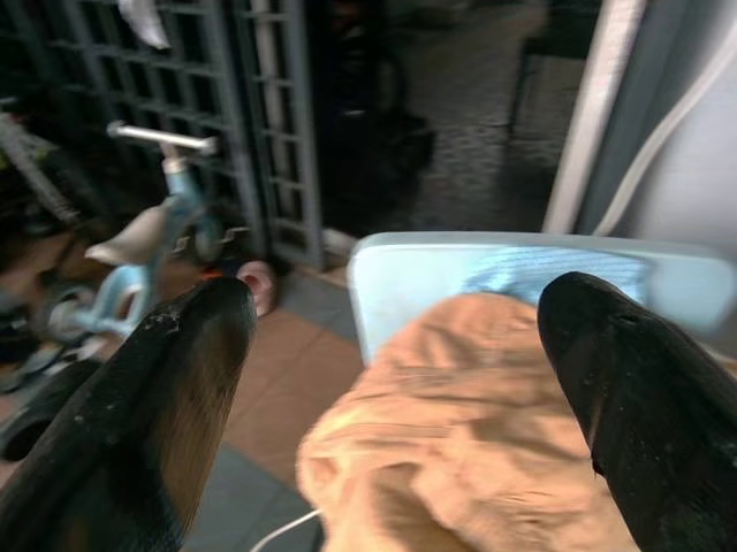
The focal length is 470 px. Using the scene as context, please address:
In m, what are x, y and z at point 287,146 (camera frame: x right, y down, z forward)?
(-0.193, -0.300, 1.085)

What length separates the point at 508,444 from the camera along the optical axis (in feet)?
0.919

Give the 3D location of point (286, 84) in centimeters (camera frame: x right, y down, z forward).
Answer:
(-18.1, -41.1, 99.8)

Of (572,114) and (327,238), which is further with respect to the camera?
(327,238)

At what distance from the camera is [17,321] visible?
1029 millimetres

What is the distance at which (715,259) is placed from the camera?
1.331 feet

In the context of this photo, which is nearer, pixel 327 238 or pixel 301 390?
pixel 301 390

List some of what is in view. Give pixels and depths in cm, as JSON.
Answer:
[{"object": "tan garment", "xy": [461, 403], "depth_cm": 31.1}]

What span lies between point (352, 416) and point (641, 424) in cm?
29.9

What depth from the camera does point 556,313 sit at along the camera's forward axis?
0.309 ft

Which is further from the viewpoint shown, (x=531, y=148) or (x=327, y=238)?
(x=327, y=238)

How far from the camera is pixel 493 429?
11.34 inches

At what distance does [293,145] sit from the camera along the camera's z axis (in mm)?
1078

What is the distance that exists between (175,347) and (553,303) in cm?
7.3

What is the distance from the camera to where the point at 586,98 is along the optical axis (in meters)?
0.798

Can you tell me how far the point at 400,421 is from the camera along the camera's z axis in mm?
321

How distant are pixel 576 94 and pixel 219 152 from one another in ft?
2.712

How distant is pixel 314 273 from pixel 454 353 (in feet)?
2.918
